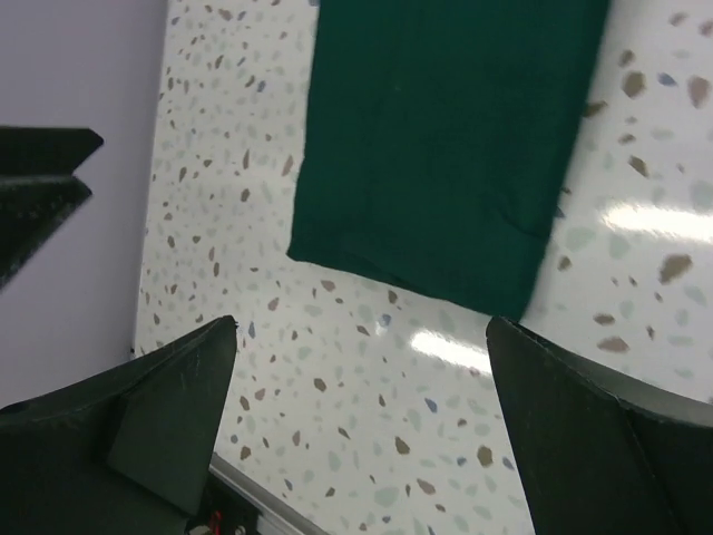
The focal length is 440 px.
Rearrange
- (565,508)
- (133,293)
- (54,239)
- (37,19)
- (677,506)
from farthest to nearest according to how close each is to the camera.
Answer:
(133,293) → (54,239) → (37,19) → (565,508) → (677,506)

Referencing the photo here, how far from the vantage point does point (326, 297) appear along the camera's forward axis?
0.49 metres

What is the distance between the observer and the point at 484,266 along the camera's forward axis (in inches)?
15.18

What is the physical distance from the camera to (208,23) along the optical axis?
0.59 meters

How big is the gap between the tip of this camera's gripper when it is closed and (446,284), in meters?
0.27

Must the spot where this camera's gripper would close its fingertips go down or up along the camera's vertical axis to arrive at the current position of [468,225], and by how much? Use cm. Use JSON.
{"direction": "up", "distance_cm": 6.1}

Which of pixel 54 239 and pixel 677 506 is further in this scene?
pixel 54 239

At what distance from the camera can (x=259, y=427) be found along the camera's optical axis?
55.9 cm

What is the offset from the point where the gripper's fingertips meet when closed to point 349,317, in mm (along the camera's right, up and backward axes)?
(-16, -28, -326)

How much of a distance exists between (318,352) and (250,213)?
19.8 cm

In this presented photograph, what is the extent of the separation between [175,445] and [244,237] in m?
0.48

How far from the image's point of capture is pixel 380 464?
45.7 cm

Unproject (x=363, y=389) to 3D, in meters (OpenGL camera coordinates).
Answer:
(-0.002, -0.122, -0.467)

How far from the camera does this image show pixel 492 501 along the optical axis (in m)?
0.39

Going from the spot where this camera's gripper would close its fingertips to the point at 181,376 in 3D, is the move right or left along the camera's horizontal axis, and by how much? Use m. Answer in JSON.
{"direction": "left", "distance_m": 0.043}

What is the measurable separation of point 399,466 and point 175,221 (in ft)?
1.52

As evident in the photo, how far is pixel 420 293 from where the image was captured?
1.397ft

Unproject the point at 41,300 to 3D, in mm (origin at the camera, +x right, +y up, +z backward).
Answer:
(-482, -38, -644)

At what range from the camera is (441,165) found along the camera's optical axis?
1.300ft

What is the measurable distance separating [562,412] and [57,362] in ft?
2.63

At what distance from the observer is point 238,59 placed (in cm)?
55.9

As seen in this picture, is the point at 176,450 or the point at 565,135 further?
the point at 565,135

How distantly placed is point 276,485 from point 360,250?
320 millimetres

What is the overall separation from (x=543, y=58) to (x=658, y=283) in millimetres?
195

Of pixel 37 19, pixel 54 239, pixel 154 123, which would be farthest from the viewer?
pixel 154 123

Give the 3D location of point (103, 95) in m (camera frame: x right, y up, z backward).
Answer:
(-0.388, 0.265, -0.641)
